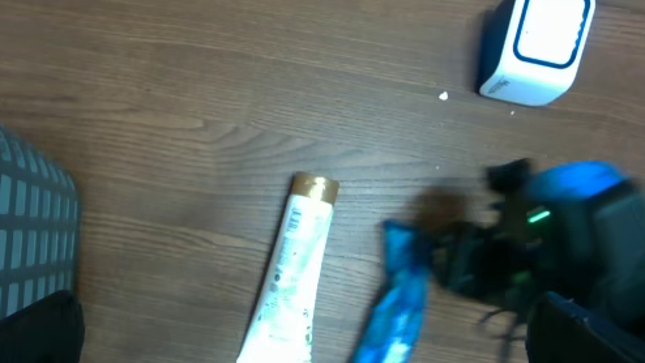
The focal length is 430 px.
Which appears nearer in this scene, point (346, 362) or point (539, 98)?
point (346, 362)

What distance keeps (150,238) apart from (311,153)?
20.2 centimetres

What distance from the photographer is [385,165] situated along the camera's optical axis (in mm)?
501

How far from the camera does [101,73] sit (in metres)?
0.47

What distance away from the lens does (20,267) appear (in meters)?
0.29

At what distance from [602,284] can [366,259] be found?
251 millimetres

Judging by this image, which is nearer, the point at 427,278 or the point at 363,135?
the point at 427,278

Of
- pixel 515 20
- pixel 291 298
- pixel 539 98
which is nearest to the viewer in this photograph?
pixel 291 298

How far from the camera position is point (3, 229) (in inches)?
10.29

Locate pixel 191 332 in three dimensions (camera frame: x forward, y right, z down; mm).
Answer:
(448, -140, 160)

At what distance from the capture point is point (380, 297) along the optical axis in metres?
0.48

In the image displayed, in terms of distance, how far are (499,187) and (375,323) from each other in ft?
0.62

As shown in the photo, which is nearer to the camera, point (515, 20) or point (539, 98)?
point (515, 20)

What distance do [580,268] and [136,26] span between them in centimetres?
49.6

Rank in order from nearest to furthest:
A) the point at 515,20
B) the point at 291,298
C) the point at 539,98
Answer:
1. the point at 291,298
2. the point at 515,20
3. the point at 539,98

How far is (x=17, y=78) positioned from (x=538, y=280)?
0.56 metres

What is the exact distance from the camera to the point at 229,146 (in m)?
0.48

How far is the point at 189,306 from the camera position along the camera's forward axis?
45.1cm

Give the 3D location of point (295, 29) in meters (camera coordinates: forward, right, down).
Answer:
(0.509, -0.033, -0.185)

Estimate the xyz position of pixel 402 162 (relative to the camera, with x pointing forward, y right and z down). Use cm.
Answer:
(50.5, 9.4, -2.3)

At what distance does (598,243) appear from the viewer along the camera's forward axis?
0.26 m

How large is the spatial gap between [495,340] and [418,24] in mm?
385

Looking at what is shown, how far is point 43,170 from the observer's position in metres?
0.33
